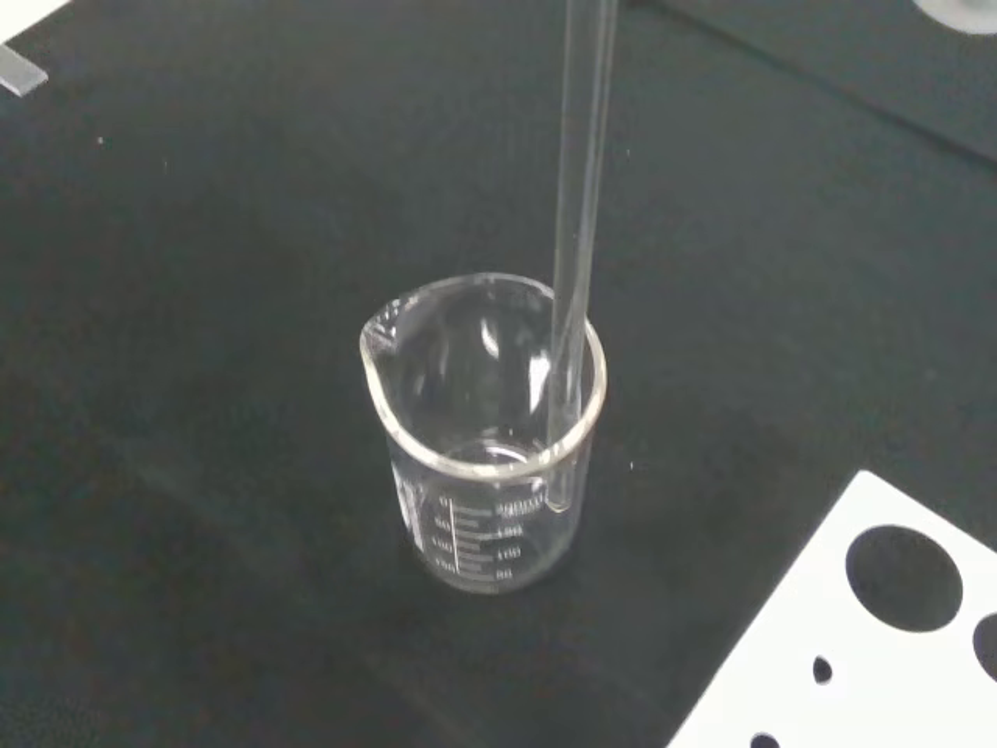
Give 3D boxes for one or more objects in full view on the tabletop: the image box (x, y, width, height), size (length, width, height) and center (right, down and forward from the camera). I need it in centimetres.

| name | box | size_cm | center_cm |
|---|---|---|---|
| clear glass beaker | [360, 274, 246, 320] | [6.8, 6.3, 9.7] | [-0.4, 2.6, 31.0] |

